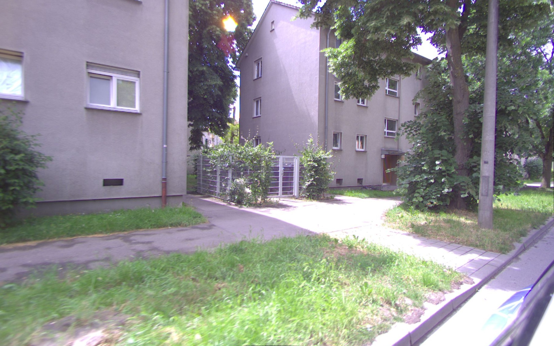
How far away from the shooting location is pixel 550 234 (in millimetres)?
6755

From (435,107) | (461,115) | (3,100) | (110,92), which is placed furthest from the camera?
(435,107)

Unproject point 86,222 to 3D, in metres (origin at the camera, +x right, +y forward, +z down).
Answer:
(-3.55, 5.43, 0.96)

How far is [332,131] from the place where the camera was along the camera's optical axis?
53.6 ft

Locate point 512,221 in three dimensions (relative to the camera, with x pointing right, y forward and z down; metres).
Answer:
(5.73, 6.86, 1.19)

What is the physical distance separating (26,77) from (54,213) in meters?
2.92

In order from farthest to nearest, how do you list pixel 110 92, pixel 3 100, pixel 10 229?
1. pixel 110 92
2. pixel 3 100
3. pixel 10 229

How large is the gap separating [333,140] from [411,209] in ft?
29.8

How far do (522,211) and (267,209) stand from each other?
26.5 feet

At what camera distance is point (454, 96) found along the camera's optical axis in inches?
337

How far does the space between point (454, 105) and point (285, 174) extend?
6140 mm

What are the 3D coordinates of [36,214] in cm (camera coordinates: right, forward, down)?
(-525, 637, 97)

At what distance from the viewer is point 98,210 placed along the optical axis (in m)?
7.02

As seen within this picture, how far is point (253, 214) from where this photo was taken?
7.64 metres

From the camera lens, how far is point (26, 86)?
20.3 feet

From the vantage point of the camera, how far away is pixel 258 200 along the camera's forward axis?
420 inches

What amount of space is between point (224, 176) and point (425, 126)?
7098 mm

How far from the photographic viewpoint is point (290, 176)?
12138 mm

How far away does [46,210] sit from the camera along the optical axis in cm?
647

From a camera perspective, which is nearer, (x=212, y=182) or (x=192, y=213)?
(x=192, y=213)

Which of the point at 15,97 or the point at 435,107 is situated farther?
the point at 435,107

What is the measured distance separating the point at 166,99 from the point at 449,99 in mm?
8447

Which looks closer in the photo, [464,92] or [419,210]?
[419,210]
